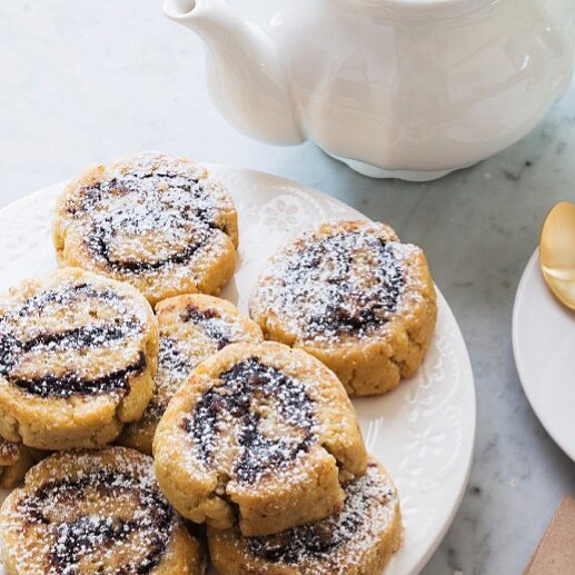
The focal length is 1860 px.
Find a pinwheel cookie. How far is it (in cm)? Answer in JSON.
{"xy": [258, 440], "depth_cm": 67.4}
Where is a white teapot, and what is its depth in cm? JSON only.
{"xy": [406, 0], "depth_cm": 70.0}
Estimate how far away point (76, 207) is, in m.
0.739
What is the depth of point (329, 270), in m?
0.735
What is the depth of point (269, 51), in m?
0.732
